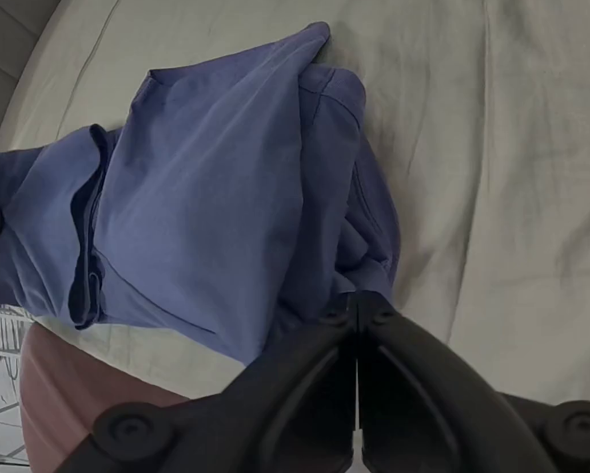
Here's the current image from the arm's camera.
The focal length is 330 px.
Of the two, pixel (416, 163) and pixel (141, 353), the farther is pixel (141, 353).
Looking through the camera, pixel (111, 345) is about 9.4 inches away.
The z-distance from the camera to pixel (451, 38) is 5.7 inches.
Measured from the camera, pixel (539, 336) is 4.6 inches away.
